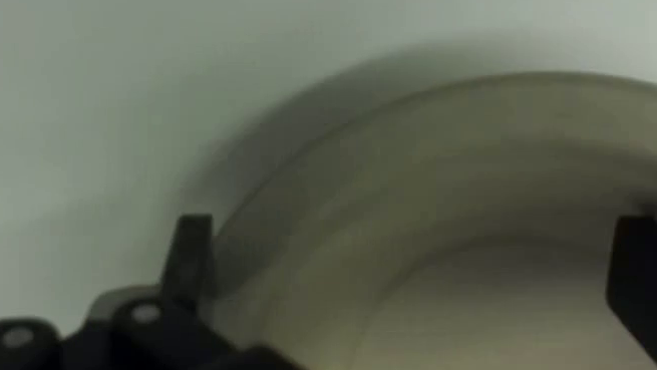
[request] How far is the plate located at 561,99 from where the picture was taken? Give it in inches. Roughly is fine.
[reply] Depth: 6 inches.
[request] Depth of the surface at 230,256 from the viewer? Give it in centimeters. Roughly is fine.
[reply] The depth is 16 centimeters.
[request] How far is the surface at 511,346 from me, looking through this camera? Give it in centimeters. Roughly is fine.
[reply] 19 centimeters, roughly.
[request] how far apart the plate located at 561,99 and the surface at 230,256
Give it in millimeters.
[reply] About 75 millimeters.
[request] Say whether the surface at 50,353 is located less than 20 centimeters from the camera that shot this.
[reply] Yes.
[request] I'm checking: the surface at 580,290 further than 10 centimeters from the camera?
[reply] Yes.
